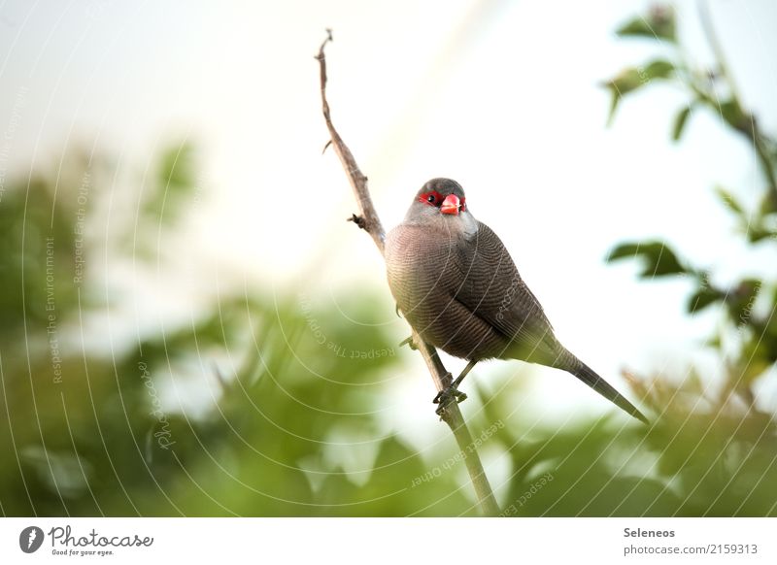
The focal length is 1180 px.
| approx. length of the bare branch near (x=424, y=348) (meters) | 0.162 |
| the bird near (x=472, y=292) width across (meters) | 0.043 |
| depth at the bird near (x=472, y=292) (meters) | 0.430 |
| the bare branch near (x=424, y=348) distance from the bird near (x=472, y=292) (meters) | 0.035 |
